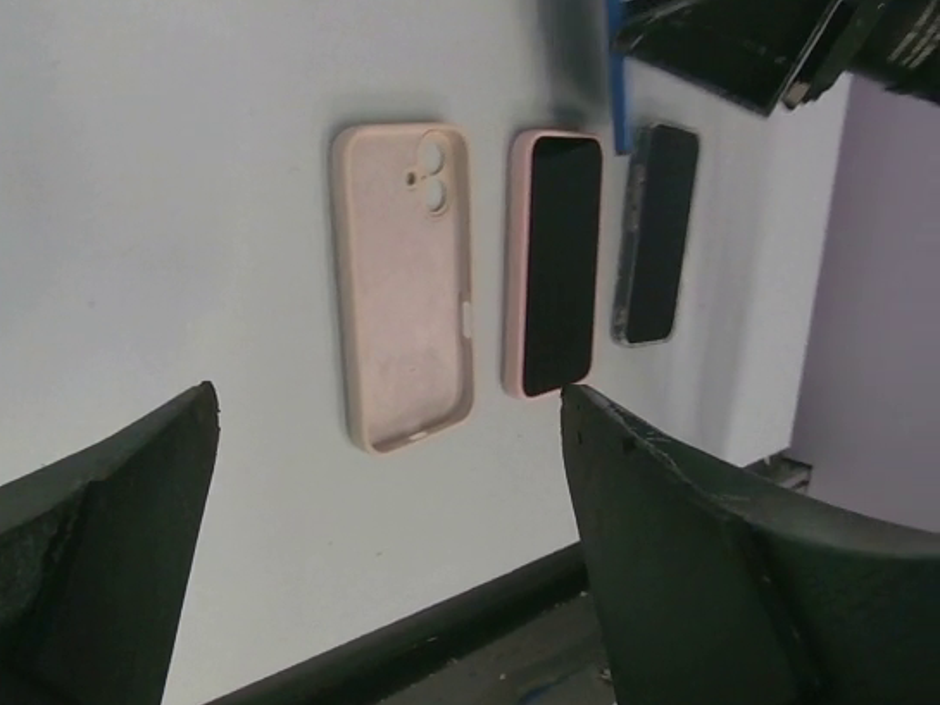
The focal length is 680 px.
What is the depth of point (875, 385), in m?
0.735
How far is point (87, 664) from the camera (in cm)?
8.6
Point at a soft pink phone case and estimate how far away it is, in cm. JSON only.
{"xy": [523, 143], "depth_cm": 35.2}
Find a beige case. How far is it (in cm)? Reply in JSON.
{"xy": [406, 262], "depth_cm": 31.8}
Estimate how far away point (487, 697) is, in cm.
42.2
